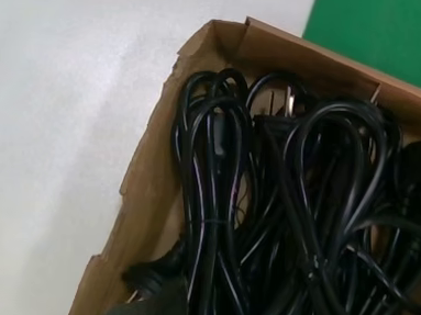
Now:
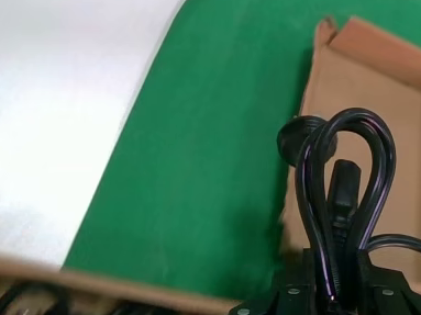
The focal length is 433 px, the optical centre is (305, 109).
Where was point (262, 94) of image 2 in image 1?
out of view
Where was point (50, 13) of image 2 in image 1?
out of view
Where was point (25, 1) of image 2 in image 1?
out of view
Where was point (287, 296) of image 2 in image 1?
on the gripper
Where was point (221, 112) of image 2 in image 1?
out of view
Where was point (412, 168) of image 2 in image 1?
out of view
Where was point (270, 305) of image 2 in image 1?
on the gripper
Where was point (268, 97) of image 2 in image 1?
out of view
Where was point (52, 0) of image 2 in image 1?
out of view
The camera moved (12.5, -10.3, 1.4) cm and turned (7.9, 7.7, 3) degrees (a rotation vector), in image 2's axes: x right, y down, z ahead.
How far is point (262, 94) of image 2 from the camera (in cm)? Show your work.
In image 1: out of view, so can't triangulate
Depth by eye ≈ 43.9 cm
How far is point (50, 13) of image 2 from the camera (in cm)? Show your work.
In image 1: out of view, so can't triangulate
Depth by eye ≈ 38.2 cm
